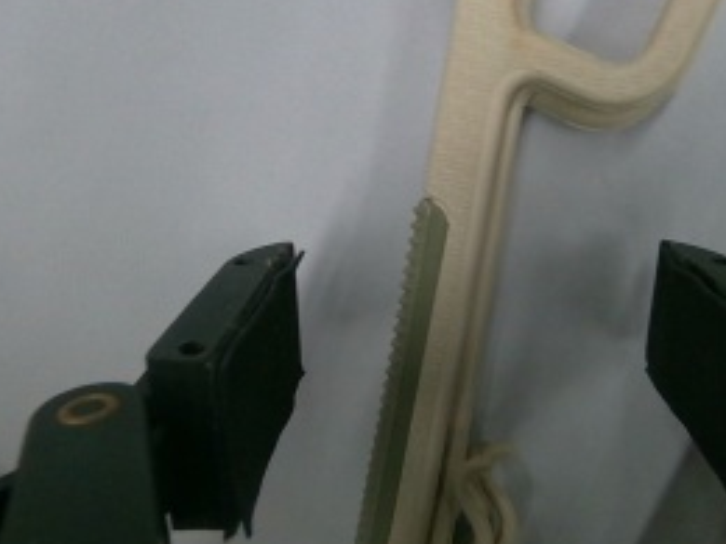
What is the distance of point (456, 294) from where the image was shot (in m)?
0.11

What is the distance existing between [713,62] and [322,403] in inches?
3.73

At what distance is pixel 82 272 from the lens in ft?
0.42

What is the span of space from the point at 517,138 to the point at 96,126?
0.08 metres

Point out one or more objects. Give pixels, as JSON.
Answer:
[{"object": "hanger", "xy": [478, 138]}]

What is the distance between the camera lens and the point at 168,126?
118 mm

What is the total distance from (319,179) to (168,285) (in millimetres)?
38

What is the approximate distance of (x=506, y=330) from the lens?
0.11m

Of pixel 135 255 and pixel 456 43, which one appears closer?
pixel 456 43

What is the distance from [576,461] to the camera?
0.11m

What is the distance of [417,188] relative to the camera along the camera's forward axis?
111 mm

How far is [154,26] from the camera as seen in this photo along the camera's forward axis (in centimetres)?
11.5

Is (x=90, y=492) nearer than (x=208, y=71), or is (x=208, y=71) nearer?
(x=90, y=492)

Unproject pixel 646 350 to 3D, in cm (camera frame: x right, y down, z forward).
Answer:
(5.1, 1.4, 10.6)

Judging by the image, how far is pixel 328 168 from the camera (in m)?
0.11

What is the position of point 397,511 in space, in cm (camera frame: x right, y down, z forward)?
(0.7, 4.7, 12.0)

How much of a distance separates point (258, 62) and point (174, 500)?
7.6 cm

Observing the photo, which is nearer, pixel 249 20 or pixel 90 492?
pixel 90 492
